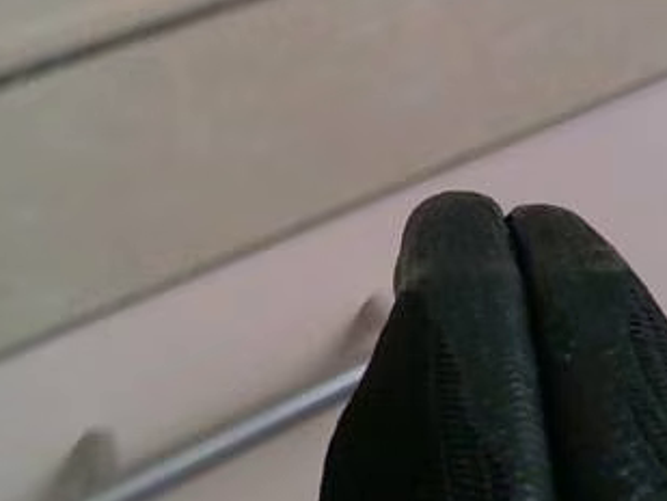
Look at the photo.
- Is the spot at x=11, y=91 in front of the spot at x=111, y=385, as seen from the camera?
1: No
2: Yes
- 2: Yes
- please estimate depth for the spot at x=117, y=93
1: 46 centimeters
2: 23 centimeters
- 2: 23 centimeters
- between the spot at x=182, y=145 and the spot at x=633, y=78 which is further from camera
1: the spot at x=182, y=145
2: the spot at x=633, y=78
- 2: the spot at x=633, y=78
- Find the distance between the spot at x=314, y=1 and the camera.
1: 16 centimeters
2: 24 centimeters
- 2: 24 centimeters
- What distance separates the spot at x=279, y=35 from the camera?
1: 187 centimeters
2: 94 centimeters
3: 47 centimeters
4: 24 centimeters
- 4: 24 centimeters
